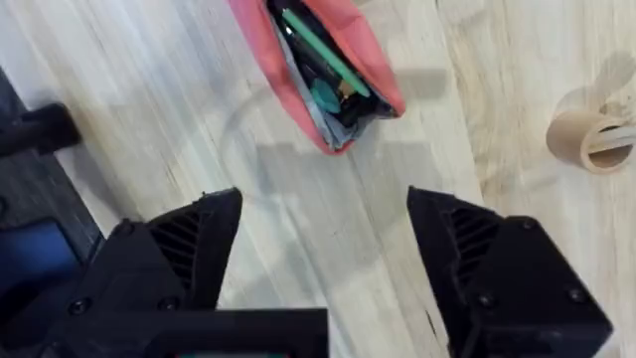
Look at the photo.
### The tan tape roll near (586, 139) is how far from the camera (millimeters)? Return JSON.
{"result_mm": 356}

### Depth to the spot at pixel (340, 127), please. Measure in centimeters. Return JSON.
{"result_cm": 36.2}

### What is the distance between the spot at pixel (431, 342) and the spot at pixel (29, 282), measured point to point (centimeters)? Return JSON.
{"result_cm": 156.2}

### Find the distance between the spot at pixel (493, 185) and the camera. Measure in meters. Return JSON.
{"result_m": 0.430}

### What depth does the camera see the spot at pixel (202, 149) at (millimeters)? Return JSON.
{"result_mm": 411}

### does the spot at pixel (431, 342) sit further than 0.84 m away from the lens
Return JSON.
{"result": false}

